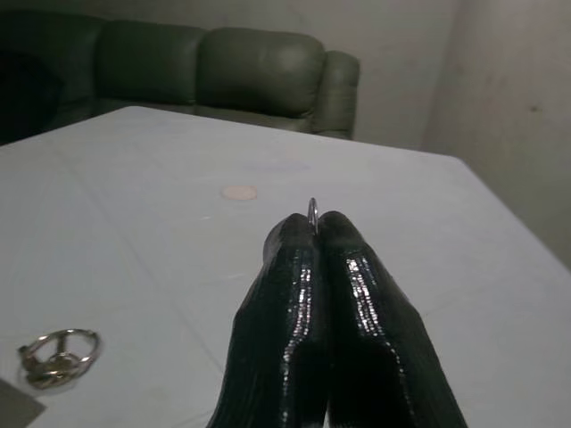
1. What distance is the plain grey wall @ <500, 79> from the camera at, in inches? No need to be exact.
Depth: 36 inches.
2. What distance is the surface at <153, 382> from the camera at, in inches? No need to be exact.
Depth: 8 inches.
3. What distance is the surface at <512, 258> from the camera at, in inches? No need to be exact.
Depth: 16 inches.
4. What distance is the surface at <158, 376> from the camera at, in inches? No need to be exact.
Depth: 8 inches.
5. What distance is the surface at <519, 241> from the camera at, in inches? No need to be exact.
Depth: 17 inches.
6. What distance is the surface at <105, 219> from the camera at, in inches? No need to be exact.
Depth: 15 inches.
